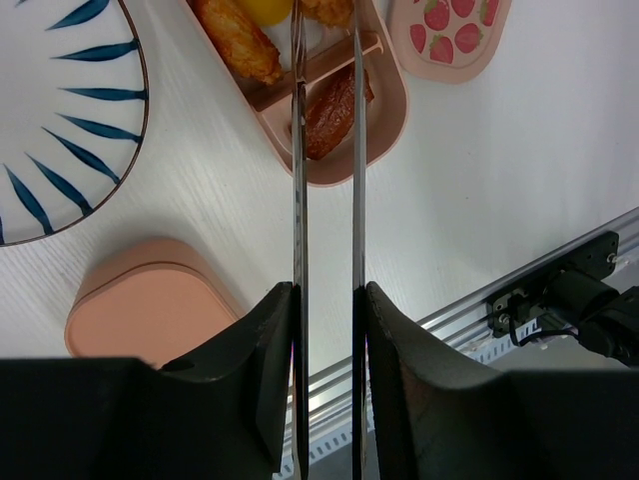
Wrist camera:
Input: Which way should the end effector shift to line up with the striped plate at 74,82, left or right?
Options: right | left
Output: left
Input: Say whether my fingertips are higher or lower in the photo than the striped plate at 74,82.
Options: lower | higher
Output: lower
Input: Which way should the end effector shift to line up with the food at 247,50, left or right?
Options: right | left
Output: left
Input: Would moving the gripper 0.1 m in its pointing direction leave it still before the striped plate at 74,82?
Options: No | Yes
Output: Yes
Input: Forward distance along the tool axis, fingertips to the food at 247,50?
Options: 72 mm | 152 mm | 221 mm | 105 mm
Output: 152 mm
